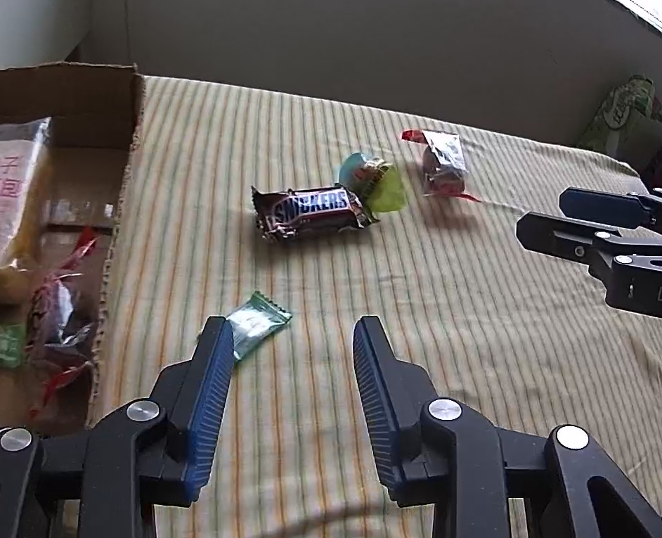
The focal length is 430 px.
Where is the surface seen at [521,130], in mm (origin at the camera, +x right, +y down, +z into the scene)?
(445, -305, 893)

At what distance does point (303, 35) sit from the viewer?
67.5 cm

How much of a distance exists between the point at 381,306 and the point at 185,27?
63.6cm

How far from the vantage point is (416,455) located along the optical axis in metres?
0.077

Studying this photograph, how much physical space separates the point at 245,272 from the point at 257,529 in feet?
0.465

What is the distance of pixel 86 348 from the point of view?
0.462ft

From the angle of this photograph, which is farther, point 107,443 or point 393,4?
point 393,4

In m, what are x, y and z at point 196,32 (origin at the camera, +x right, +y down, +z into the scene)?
(-0.229, -0.405, 0.640)

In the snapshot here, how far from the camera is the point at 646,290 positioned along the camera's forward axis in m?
0.131

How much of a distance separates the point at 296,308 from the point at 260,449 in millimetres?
84

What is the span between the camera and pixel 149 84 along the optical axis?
329mm

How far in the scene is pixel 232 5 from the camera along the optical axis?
61.4cm

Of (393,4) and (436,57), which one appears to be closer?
(393,4)

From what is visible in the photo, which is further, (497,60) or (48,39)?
(497,60)

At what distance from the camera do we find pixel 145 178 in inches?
10.51

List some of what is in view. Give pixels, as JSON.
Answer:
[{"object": "brown cardboard box", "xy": [109, 200]}]

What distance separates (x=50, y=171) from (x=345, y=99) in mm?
662

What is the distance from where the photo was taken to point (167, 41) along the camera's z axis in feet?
2.111
